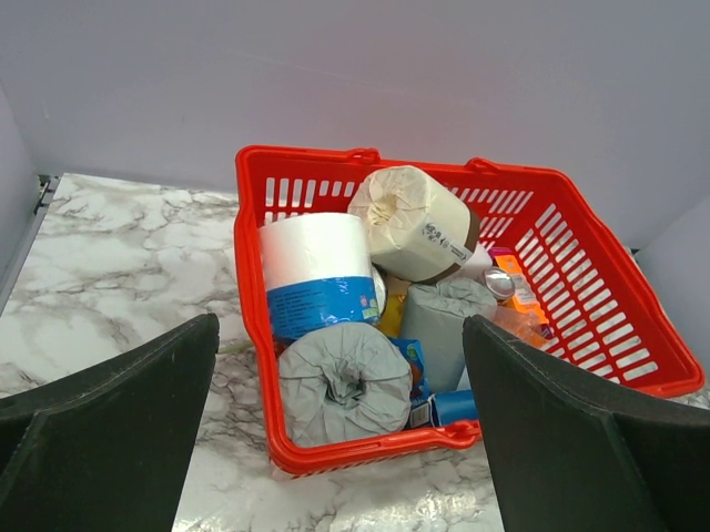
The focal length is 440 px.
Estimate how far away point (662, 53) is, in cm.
60.4
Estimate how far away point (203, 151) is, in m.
0.665
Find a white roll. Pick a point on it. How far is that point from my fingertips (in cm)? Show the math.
Where the fingertips would meet: pixel (339, 326), depth ~ 14.9 cm
White roll: pixel (423, 232), depth ~ 44.3 cm
Ahead = object depth - fingertip depth = 44.3 - 14.9 = 29.4 cm
Right of the fingertips ~ 7.3 cm
Down from the fingertips ~ -5.9 cm
Total distance = sqrt(ahead**2 + right**2 + down**2) = sqrt(29.4**2 + 7.3**2 + (-5.9)**2) = 30.9 cm
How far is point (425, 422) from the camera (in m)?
0.399
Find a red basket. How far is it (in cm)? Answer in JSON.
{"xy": [590, 326], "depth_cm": 54.3}
